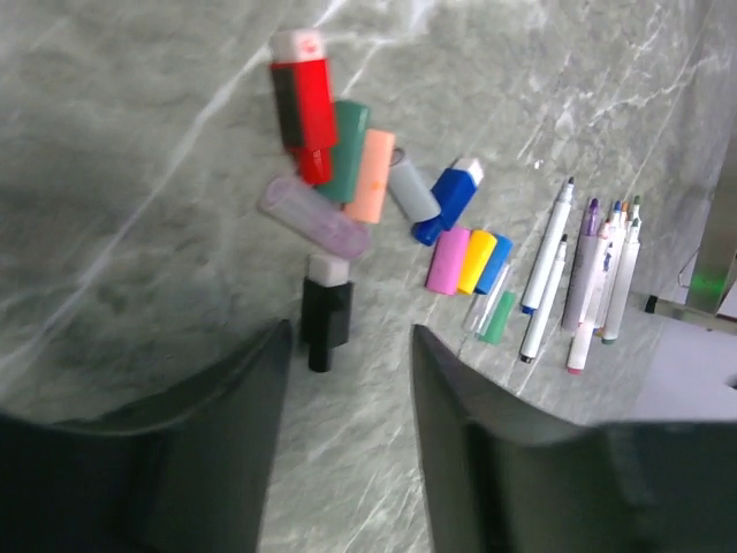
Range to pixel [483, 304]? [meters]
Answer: 0.236 m
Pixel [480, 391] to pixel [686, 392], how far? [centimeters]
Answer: 78.2 cm
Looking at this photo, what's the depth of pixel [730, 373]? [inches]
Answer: 26.2 in
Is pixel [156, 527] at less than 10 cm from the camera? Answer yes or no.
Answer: yes
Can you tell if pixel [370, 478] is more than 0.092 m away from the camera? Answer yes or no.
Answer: yes
